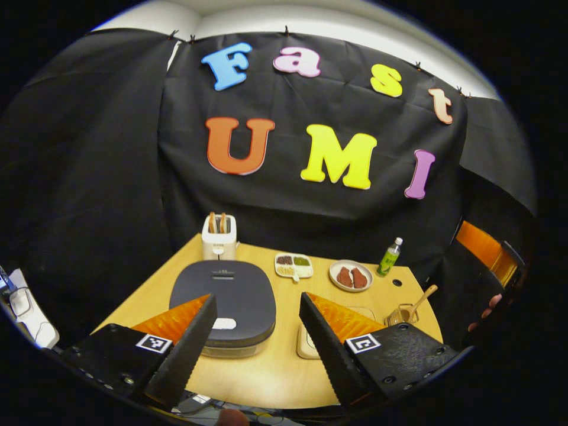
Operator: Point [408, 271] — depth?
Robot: 74.0 cm
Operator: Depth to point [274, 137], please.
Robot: 77.1 cm
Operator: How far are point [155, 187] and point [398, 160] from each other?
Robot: 120.5 cm
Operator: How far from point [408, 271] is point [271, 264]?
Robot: 67.3 cm
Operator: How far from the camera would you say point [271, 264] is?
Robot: 70.5 cm
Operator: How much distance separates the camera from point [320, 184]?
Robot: 83.3 cm
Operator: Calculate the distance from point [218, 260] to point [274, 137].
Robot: 62.9 cm
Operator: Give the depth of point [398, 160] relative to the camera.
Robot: 75.6 cm
